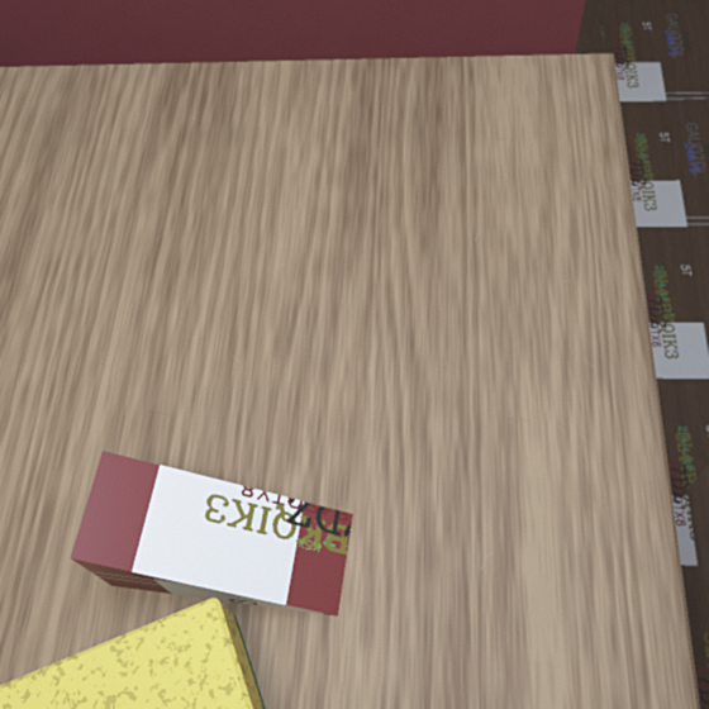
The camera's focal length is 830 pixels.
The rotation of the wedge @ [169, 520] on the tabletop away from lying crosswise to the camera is 8 degrees.
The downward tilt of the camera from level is 62 degrees.
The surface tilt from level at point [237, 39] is 90 degrees.
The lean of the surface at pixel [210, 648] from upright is 90 degrees.
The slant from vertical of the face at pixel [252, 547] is 64 degrees.
